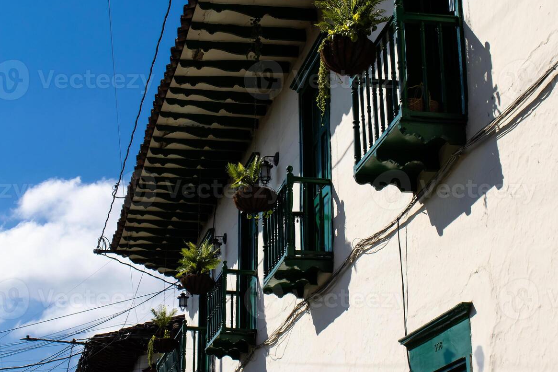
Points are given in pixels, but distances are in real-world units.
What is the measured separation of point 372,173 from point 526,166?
164 cm

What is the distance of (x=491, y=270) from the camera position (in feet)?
17.4

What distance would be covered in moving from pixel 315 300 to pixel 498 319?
3.72 meters

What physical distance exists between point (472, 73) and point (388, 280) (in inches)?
73.3

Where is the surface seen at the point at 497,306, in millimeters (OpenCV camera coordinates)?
(1307, 719, 5175)

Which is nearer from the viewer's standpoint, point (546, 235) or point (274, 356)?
point (546, 235)

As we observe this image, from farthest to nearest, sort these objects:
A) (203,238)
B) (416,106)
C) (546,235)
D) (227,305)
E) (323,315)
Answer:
(203,238) > (227,305) > (323,315) > (416,106) > (546,235)

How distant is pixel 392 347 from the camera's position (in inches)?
262

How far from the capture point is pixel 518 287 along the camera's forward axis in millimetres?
4993

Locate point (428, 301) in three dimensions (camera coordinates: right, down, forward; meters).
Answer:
(1.05, 0.81, 6.09)

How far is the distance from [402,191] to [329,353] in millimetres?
2274

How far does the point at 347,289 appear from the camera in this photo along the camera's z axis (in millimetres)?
7869

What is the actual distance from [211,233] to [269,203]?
16.4ft

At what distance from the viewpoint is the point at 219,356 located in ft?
37.4

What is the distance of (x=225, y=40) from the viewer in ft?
33.5

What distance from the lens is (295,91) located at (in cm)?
1012

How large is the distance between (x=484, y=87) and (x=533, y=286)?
148cm

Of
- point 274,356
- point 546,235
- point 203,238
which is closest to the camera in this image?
point 546,235

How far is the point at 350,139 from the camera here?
8054mm

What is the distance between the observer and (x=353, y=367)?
7.46 meters

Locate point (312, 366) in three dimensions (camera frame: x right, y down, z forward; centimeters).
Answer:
(33, 178, 861)

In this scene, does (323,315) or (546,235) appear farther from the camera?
(323,315)

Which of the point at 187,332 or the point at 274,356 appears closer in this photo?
the point at 274,356
